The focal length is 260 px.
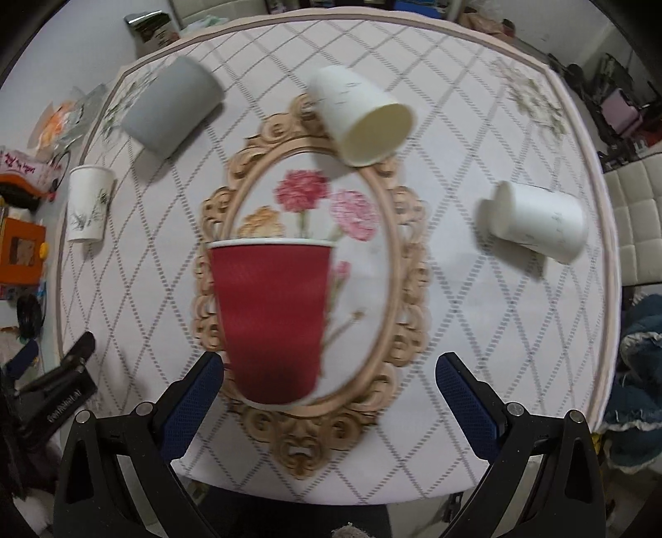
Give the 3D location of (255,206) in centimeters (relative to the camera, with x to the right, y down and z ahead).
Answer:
(-6.7, -6.7, 21.7)

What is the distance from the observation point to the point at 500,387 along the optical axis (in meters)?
0.196

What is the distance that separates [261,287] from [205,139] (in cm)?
20.8

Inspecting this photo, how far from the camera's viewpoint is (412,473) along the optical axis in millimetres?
194

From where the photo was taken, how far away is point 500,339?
199 mm

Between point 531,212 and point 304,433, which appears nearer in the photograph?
point 531,212

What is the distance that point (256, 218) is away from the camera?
0.216 m

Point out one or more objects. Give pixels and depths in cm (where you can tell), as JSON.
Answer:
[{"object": "chair", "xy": [633, 219]}, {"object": "grey cup", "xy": [173, 107], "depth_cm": 17.0}, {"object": "red paper cup", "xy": [271, 318], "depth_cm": 13.9}]

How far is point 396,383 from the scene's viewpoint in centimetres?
20.2

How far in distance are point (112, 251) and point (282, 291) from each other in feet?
0.835

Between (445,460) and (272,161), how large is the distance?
1.129 ft

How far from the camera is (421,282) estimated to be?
0.206 metres

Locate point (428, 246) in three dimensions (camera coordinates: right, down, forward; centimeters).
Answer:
(8.6, -3.0, 20.8)

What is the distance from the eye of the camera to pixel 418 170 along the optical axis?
21.3cm

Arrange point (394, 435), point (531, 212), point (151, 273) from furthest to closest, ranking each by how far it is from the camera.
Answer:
point (151, 273) > point (394, 435) > point (531, 212)

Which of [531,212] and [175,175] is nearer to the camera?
[531,212]

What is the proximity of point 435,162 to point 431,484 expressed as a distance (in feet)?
1.092

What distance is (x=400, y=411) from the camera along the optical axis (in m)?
0.200
